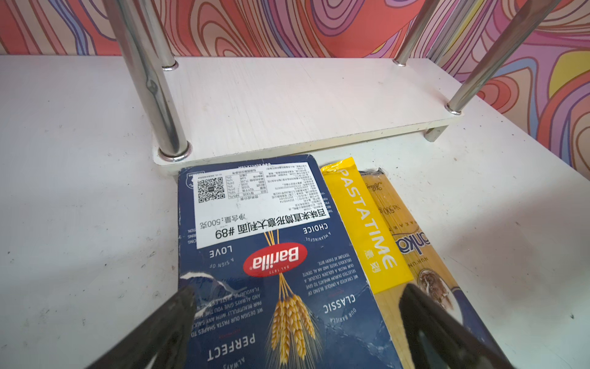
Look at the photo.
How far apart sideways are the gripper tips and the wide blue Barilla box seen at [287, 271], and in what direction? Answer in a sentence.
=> Taken left-right from the claw, the wide blue Barilla box seen at [287, 271] is located 0.3 inches left.
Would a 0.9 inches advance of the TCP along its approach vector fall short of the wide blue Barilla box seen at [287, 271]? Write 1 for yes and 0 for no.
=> 1
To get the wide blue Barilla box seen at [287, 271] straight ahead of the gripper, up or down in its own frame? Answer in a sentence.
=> In the tool frame, the vertical direction toward the wide blue Barilla box seen at [287, 271] is down.
